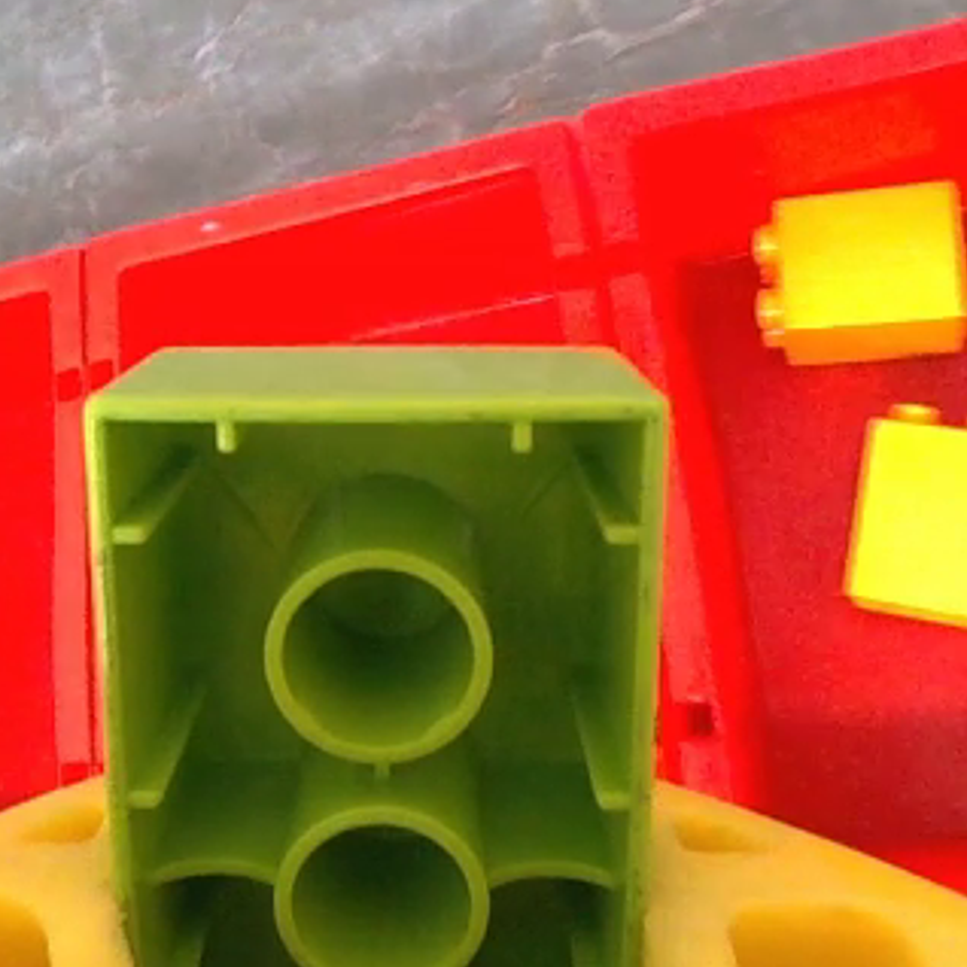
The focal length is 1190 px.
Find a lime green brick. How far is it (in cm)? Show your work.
Pixel: (378, 561)
Edges: (110, 738), (649, 738)
Apparent size = 649 - 110 = 539 px
Physical size: about 3.1 cm
Distance from the camera = focal length * physical size / apparent size = 1190 * 3.1 / 539 = 6.8 cm
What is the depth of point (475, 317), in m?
0.318
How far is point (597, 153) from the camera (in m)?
0.242
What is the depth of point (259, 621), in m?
0.078
